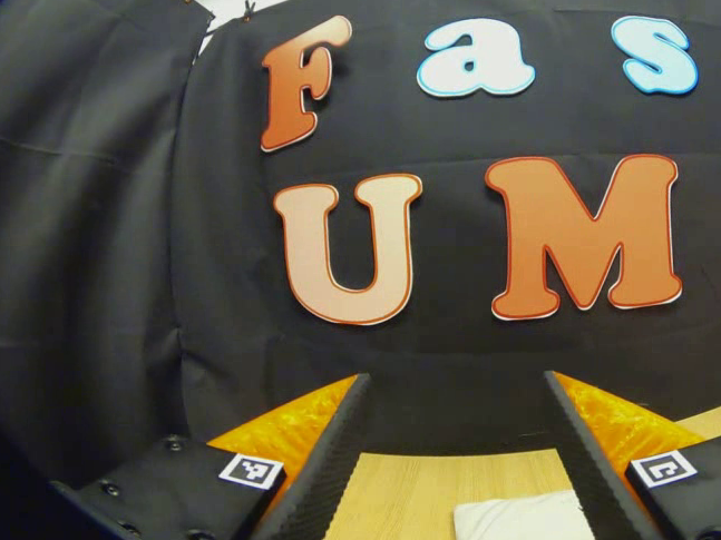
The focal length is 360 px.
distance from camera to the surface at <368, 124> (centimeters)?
That's 61.8 cm.
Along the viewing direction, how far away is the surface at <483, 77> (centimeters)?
Depth: 52.5 cm.
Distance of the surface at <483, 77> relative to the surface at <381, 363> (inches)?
Approximately 25.1 in.
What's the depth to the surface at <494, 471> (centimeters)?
That's 56.7 cm.
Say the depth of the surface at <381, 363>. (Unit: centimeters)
It's 66.5 cm away.
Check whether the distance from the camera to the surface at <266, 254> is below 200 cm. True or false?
true
